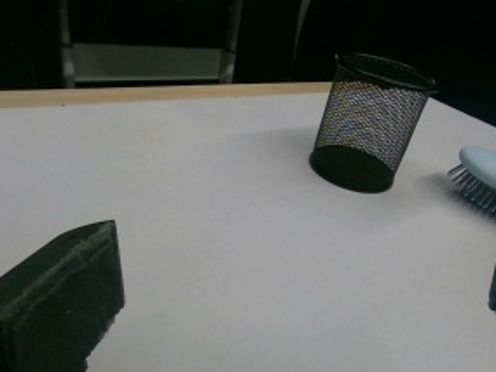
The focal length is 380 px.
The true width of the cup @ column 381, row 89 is 7.7 centimeters.
